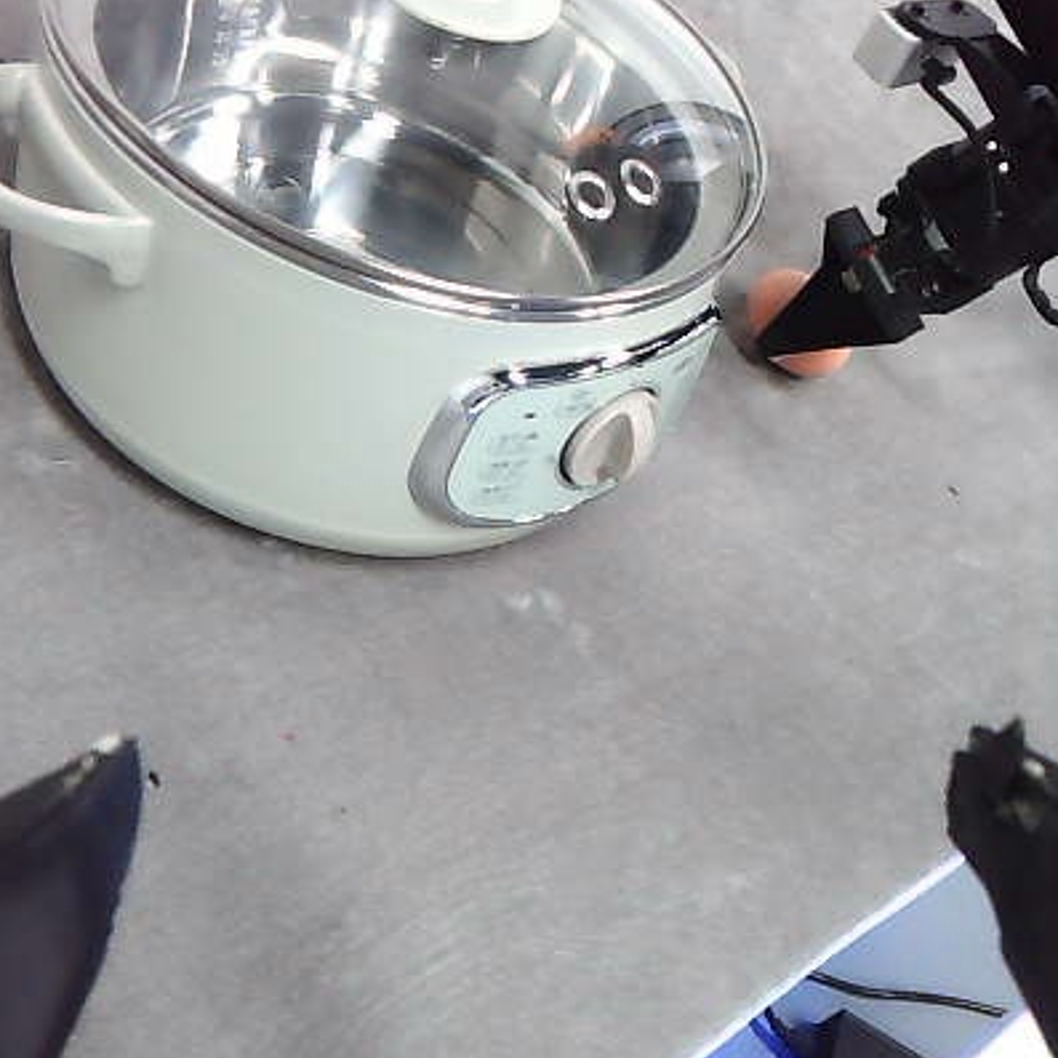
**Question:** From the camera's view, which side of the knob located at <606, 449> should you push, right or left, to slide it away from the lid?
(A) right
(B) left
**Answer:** B

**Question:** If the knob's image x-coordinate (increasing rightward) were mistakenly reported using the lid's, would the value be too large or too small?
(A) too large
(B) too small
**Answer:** B

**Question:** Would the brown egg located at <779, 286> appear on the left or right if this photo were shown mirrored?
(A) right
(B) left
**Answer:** B

